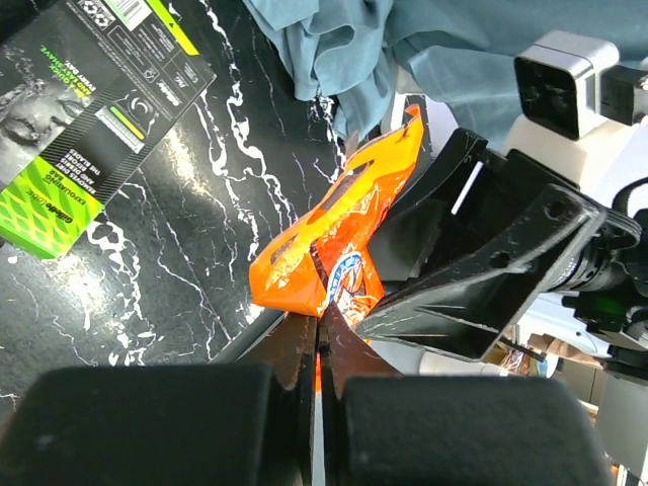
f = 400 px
Does this frame include the orange packet? Return a boolean.
=> True
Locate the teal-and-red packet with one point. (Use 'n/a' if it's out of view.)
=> n/a
nearer the camera? the spot at (279,232) or the spot at (205,275)
Use a full sentence.
=> Comparing the spot at (279,232) with the spot at (205,275), the nearer to the camera is the spot at (205,275).
